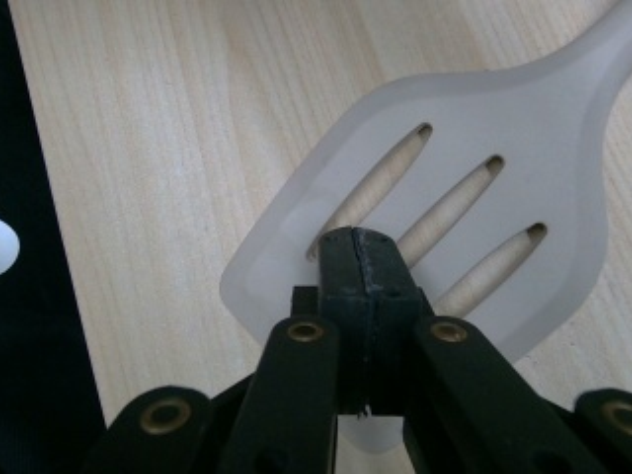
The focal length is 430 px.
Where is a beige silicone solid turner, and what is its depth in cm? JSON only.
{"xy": [512, 123], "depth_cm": 11.5}
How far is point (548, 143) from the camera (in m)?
0.11
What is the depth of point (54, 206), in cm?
13.2
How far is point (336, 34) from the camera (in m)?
0.13
